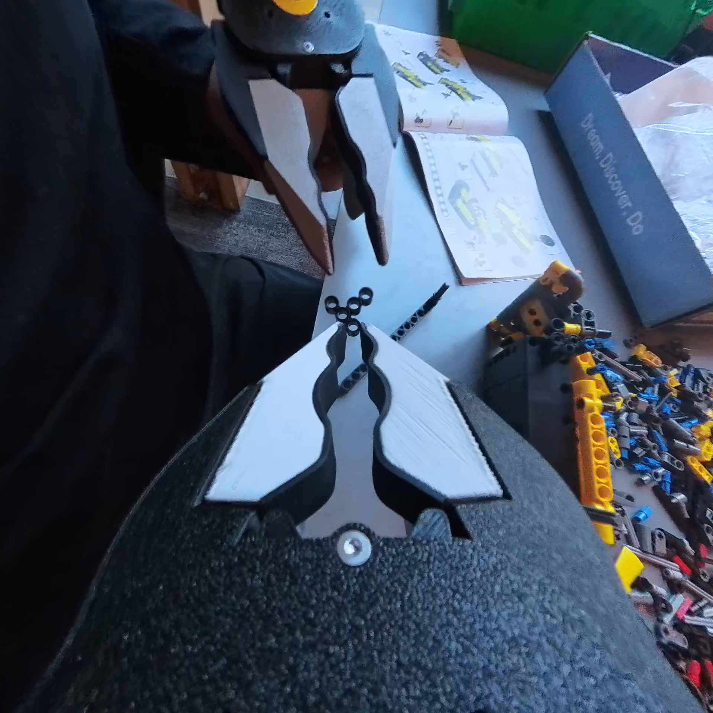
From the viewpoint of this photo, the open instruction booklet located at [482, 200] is 290 millimeters away.
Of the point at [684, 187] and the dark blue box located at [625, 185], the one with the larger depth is the point at [684, 187].
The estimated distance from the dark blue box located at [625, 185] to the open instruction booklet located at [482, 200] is 129 millimeters.
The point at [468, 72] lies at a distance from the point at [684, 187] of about 277 millimeters.
